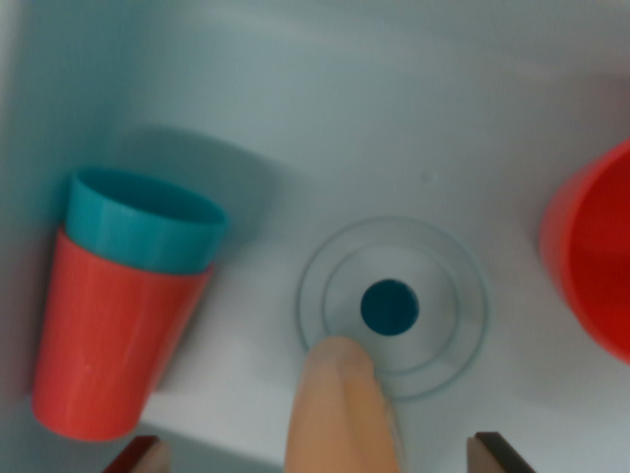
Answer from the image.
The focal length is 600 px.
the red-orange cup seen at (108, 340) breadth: 3 centimeters.
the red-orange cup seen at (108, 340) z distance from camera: 16 centimeters.
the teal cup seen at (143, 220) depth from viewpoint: 15 centimeters.
